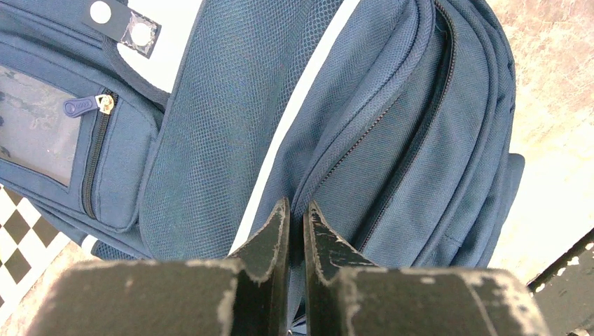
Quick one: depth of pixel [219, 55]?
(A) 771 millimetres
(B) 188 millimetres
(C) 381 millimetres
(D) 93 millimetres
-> B
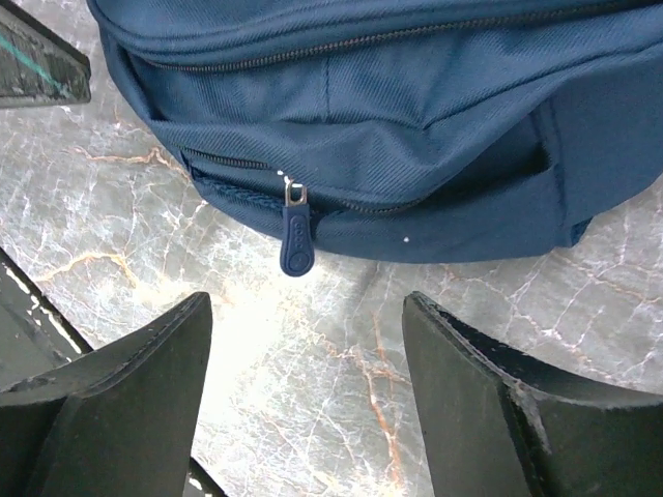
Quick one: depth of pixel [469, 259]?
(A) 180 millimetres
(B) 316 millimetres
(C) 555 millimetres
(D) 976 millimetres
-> A
